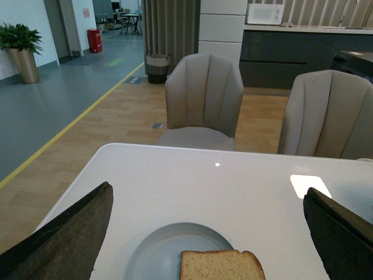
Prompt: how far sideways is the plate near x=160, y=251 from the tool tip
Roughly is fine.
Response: It comes to 6 cm left.

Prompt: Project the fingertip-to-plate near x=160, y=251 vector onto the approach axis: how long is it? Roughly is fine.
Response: Looks like 20 cm.

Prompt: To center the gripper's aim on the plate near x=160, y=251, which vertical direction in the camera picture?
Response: The answer is down.

